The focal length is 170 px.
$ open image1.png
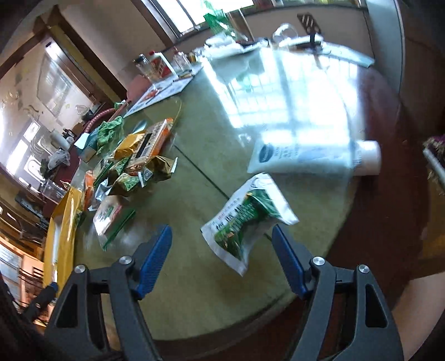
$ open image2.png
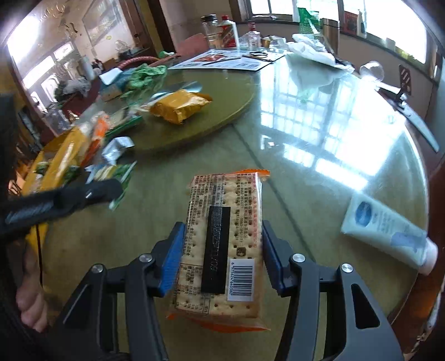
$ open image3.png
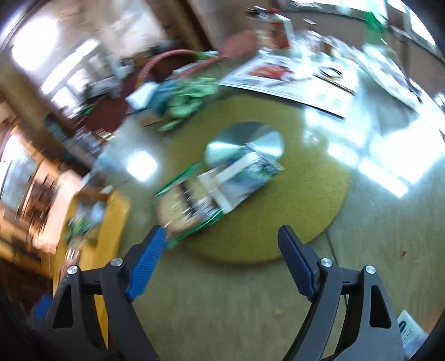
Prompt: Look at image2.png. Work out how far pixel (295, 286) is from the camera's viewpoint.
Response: about 6.1cm

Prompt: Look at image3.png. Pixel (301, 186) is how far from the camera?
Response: about 19.6cm

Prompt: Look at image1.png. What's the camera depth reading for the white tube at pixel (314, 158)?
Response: about 15.8cm

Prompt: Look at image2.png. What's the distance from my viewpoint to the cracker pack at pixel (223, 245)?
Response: about 10.0cm

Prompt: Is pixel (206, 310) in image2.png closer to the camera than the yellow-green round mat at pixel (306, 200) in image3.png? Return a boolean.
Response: true

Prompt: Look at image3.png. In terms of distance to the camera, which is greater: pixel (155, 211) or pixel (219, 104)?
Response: pixel (219, 104)

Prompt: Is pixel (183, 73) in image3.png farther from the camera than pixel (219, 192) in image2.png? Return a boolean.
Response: true

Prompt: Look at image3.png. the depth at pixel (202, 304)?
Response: about 18.2cm

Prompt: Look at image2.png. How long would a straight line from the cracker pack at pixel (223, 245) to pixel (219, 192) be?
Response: about 3.9cm

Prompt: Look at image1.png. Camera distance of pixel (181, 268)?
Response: about 17.9cm

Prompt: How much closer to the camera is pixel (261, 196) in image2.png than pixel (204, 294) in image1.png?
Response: 3.4cm

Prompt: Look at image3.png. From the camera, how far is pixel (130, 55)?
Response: about 95.4cm

